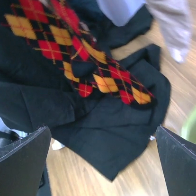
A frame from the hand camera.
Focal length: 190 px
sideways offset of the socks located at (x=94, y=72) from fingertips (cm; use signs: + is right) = -1.9
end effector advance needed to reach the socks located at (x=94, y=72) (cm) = 16.8
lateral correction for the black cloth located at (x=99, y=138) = left
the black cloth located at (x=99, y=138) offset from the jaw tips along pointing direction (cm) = 16.3
